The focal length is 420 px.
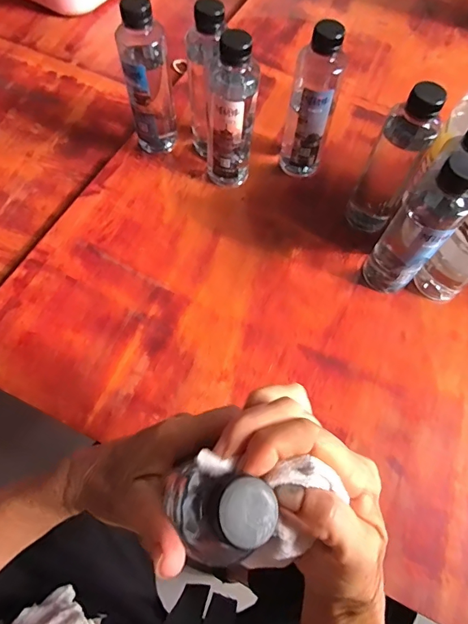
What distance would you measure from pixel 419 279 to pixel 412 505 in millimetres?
248

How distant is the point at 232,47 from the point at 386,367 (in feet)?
1.173

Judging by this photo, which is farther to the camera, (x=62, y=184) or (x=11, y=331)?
(x=62, y=184)

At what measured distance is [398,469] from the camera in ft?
1.347

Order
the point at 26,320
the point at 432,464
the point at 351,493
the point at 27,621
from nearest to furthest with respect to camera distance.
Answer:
the point at 351,493
the point at 27,621
the point at 432,464
the point at 26,320

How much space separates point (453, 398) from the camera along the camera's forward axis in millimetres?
440

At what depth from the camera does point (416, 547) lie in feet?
1.250

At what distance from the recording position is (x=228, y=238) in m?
0.517

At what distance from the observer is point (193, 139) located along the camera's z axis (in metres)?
0.581

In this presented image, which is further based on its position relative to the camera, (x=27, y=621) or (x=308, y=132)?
(x=308, y=132)

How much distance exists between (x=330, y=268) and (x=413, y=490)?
0.821ft

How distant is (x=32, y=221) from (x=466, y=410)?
1.800 ft

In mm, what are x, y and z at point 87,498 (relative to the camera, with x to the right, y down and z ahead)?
(-89, 114, 258)

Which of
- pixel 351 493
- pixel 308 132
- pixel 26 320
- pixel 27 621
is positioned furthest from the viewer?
pixel 308 132

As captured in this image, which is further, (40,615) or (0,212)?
(0,212)

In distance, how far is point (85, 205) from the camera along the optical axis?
0.528 m

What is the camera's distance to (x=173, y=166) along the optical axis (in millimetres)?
564

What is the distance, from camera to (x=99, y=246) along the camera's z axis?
0.502 m

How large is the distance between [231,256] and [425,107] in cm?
24.7

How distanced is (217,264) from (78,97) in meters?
0.373

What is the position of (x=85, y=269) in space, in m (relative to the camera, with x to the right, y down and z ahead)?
(-0.171, -0.048, 0.486)

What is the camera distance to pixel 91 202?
0.529 m

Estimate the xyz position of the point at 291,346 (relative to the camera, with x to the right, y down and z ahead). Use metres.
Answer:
(0.062, 0.037, 0.455)
